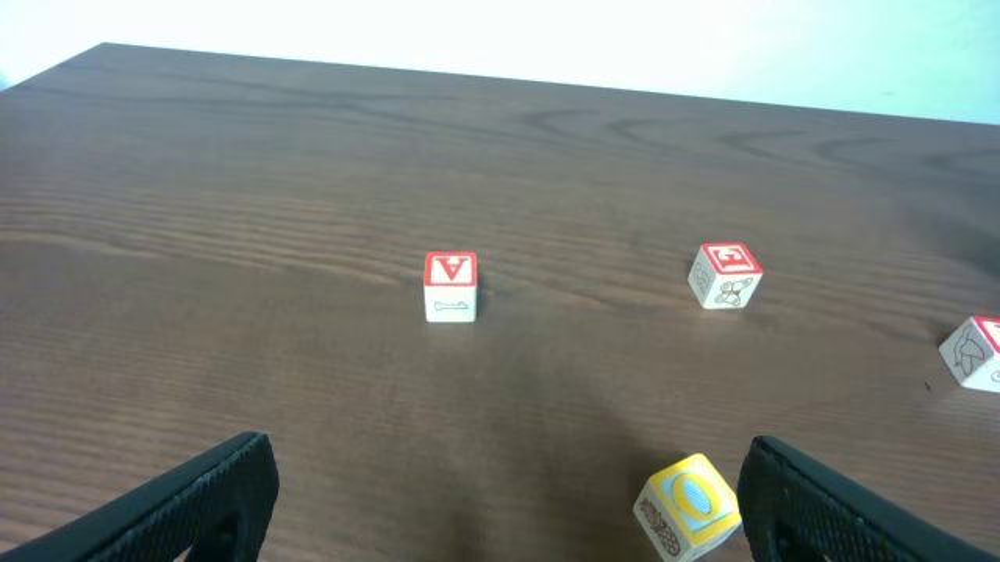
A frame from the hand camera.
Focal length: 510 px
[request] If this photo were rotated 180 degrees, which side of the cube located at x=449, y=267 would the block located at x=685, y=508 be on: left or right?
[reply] left
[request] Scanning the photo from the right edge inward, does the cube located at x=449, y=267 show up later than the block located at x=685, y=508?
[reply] yes
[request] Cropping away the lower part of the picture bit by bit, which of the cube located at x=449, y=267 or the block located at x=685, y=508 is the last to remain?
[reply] the cube
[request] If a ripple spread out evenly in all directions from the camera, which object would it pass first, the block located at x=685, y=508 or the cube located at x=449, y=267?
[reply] the block
